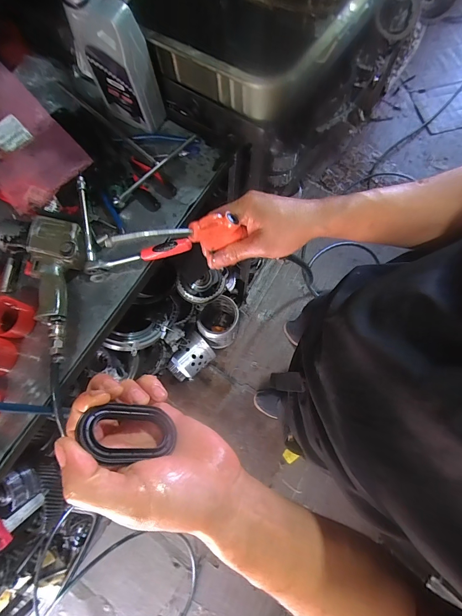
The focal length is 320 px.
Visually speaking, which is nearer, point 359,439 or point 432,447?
point 432,447

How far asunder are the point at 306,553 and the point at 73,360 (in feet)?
1.47

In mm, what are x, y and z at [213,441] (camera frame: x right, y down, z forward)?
(-14, 103, 244)

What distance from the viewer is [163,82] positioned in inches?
26.10

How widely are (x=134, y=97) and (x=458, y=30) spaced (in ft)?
6.29

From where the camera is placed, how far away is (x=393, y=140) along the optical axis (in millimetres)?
1550

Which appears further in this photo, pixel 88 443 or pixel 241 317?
pixel 241 317

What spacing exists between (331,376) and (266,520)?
0.500 ft

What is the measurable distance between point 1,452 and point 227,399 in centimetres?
88.8

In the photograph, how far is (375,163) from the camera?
5.024 ft

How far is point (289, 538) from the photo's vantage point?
234 millimetres

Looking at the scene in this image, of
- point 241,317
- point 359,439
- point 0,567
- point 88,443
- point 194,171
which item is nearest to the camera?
point 88,443

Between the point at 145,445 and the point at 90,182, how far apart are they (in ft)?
1.85

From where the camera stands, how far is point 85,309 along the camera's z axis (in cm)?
57.9

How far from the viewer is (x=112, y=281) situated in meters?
0.59

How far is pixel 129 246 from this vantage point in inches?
23.97

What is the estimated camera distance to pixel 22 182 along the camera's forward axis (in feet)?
2.14

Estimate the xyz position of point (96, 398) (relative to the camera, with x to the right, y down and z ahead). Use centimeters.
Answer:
(-9.2, 6.2, 21.5)

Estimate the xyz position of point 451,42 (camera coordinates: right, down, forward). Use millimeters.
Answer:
(1081, -1303, 1621)

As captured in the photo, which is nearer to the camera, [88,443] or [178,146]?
[88,443]

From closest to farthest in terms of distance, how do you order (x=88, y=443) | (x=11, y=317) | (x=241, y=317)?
(x=88, y=443) < (x=11, y=317) < (x=241, y=317)

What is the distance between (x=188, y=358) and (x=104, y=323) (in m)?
0.69

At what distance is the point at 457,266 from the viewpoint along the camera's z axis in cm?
27.8
